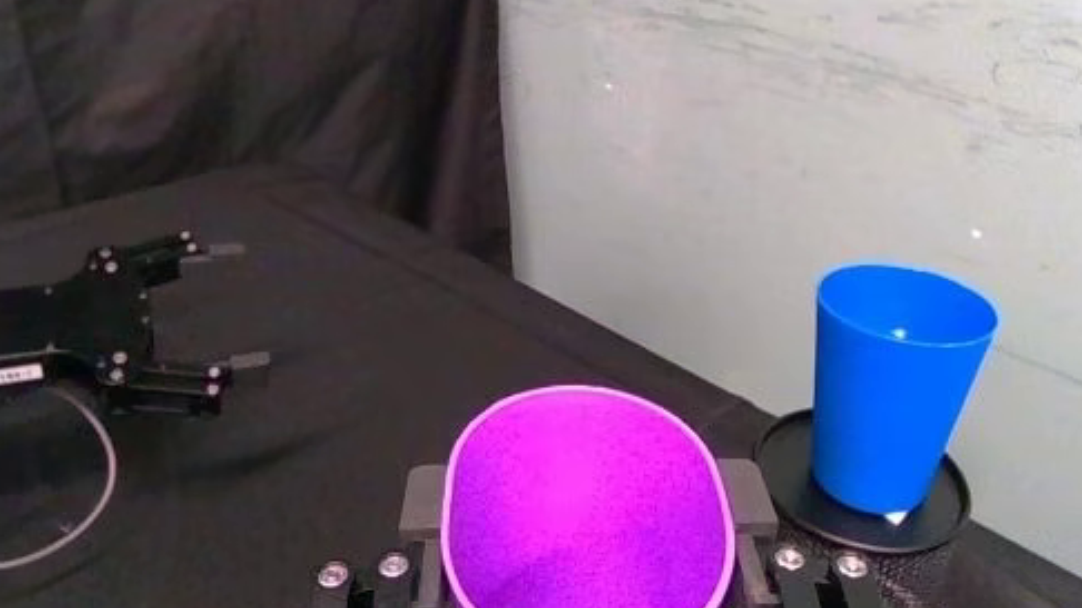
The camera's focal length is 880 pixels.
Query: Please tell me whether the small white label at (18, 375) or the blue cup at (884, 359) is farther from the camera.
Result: The small white label lies farther out.
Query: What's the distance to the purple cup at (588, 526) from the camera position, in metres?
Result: The purple cup at (588, 526) sits about 0.171 metres away.
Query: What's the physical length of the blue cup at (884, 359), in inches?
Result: I'd guess 3.7 inches.
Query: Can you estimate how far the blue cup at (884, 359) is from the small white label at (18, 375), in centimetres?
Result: Roughly 36.8 centimetres in a straight line.
